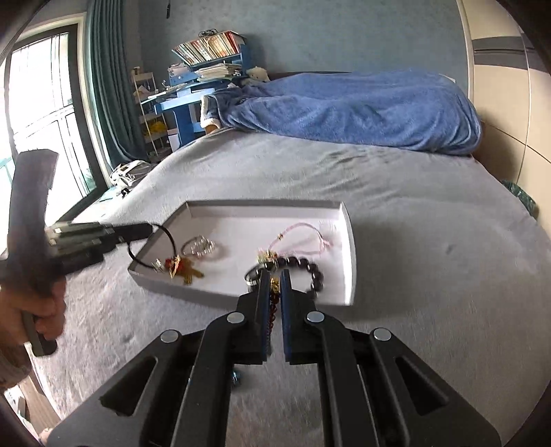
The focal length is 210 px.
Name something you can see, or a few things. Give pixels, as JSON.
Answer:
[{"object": "dark red bead bracelet", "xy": [274, 306]}]

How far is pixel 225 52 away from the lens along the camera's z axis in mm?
1214

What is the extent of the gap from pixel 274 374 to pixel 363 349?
5.68 inches

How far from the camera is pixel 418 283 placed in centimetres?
22.1

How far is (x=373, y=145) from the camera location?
2.487ft

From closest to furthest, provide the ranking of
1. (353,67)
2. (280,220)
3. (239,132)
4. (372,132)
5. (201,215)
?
(280,220) → (201,215) → (372,132) → (239,132) → (353,67)

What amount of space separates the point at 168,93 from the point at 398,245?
168.9 centimetres

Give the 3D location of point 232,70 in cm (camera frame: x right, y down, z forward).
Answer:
(-26.0, -100.0, 108.0)

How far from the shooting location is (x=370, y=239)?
30.4 centimetres

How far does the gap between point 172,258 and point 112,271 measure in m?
0.143

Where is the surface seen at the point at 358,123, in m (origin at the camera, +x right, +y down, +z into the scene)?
(0.360, -0.432, 0.766)

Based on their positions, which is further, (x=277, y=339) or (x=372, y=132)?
(x=372, y=132)

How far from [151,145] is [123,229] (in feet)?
7.191

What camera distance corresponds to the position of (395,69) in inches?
42.50

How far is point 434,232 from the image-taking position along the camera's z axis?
0.294 metres

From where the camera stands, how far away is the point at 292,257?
271 millimetres

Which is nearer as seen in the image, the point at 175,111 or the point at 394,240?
the point at 394,240

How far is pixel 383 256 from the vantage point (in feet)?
0.893
